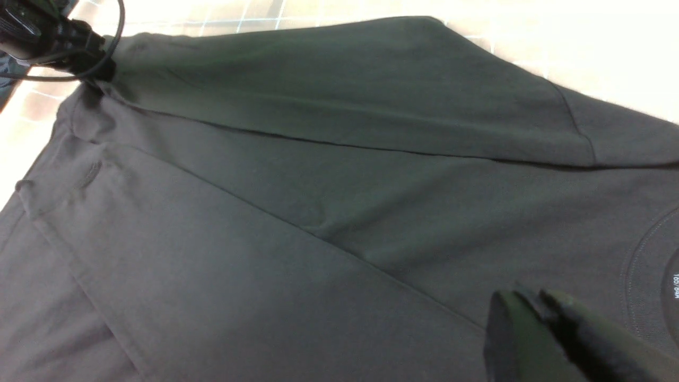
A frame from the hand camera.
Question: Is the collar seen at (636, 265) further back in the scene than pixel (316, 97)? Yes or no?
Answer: no

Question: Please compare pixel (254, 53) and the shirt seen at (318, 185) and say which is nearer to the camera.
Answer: the shirt seen at (318, 185)

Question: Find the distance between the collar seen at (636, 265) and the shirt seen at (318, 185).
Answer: 26.0 centimetres

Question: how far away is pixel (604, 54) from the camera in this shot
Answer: 45.7 centimetres

